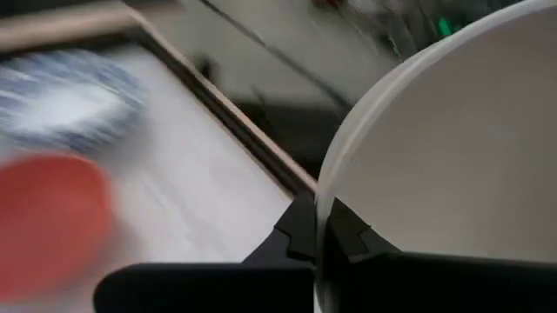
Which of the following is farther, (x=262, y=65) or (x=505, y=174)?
(x=262, y=65)

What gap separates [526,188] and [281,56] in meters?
2.13

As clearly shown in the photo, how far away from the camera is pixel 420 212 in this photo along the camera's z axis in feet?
0.42

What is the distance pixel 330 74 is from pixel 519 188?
2.07 m

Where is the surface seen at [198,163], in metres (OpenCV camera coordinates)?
(-0.139, 0.012, 0.468)

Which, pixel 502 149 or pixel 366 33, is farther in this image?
pixel 366 33

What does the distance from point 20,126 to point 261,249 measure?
0.49m

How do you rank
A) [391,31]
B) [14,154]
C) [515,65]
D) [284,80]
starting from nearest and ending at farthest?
[515,65] < [14,154] < [284,80] < [391,31]

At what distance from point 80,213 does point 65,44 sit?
1.147 ft

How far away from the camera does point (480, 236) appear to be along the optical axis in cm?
13.5

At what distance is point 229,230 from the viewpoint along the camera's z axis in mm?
402

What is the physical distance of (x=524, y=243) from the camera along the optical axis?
0.14 metres

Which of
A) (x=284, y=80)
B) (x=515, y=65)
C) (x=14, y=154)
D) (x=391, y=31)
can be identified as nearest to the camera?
(x=515, y=65)

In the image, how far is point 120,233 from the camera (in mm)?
370

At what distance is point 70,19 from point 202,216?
51.9 cm

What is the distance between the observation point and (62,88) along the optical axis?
1.450 feet

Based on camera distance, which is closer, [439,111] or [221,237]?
[439,111]

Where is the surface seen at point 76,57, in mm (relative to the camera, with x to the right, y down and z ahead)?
(-352, -170, 474)

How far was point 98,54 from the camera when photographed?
1.762 ft

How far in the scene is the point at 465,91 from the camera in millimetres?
109

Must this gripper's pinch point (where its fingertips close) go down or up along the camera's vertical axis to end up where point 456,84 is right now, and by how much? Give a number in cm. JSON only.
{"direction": "up", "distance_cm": 4.6}

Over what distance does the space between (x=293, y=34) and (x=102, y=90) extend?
2.21 m

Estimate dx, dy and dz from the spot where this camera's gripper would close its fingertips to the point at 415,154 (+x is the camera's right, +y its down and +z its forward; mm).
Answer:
(46, -20, 8)

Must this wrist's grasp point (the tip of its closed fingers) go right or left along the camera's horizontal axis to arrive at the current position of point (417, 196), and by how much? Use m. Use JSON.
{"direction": "right", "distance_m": 0.050}

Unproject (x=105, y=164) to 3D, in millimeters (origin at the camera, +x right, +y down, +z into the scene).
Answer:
(-272, 12, 428)

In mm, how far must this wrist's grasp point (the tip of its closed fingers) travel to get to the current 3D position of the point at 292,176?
357

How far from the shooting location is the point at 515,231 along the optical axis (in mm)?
136
